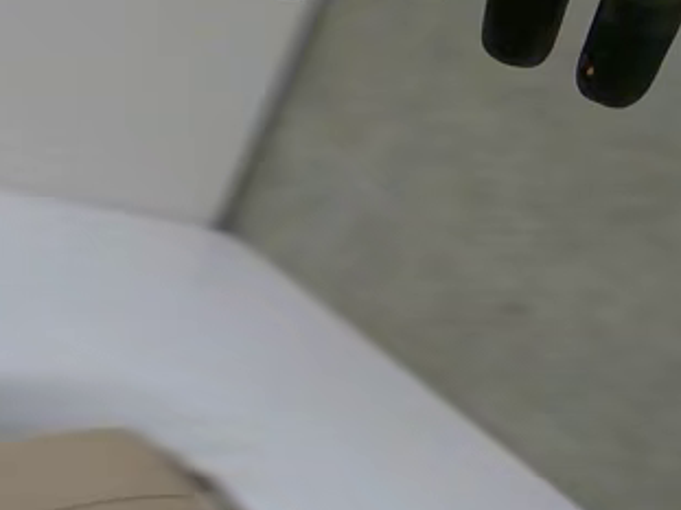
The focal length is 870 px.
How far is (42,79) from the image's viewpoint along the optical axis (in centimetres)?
73.9

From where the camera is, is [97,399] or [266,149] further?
[266,149]

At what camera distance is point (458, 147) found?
78.1 centimetres

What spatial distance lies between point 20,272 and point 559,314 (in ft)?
1.354

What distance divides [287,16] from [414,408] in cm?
43.0

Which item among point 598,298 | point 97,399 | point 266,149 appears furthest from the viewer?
point 266,149

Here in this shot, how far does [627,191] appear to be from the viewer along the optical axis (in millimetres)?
678

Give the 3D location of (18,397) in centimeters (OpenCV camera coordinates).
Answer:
(-17.8, 7.9, 46.1)

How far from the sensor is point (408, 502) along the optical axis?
1.841 ft

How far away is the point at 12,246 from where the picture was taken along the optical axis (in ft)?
2.075

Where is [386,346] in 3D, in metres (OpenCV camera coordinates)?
(0.041, 0.085, 0.804)

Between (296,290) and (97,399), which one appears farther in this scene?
(296,290)

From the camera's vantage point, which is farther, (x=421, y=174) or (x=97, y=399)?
(x=421, y=174)

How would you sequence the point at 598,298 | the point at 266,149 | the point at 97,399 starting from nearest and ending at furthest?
the point at 97,399
the point at 598,298
the point at 266,149

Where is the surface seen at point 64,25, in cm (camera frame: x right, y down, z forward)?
(-23.7, -19.8, 73.2)

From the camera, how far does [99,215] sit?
794 millimetres

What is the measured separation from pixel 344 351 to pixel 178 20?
34.6cm

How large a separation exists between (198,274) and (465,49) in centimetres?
31.0

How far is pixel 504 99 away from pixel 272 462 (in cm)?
38.9

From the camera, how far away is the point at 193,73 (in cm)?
84.4

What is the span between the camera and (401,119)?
0.825 meters

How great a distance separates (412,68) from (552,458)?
0.374 metres

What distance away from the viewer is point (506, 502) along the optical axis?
2.042ft
